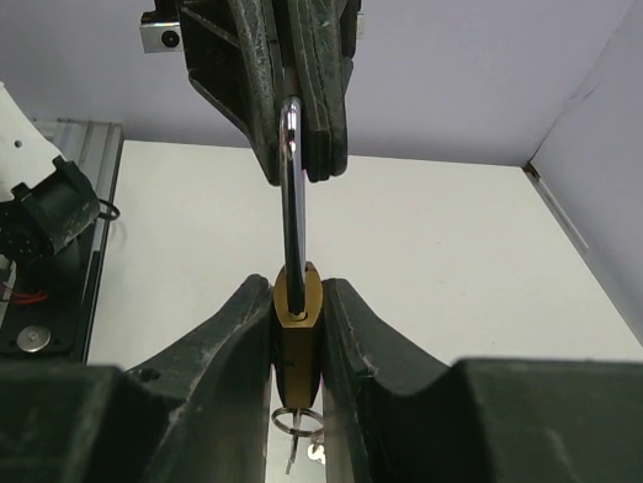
Query: What's the 3D distance the point at (336, 159) to the point at (274, 297)?
Result: About 1.5 inches.
Query: What's the range from the camera to the point at (171, 113)?
Result: About 29.2 inches.
Query: i need the depth for the point at (461, 1)
Result: About 26.8 inches.
Query: If you measured straight from the point at (614, 148) to the point at (171, 113) with a ruler, what would you get?
Result: About 27.3 inches.
Query: Along the viewing direction, how far away is the point at (614, 148)?
Result: About 29.8 inches.
Query: What's the distance from my viewpoint to the point at (636, 134)?
Result: About 28.3 inches.
Query: How far is it from the point at (44, 247) over to the point at (461, 1)?
Result: About 24.6 inches.
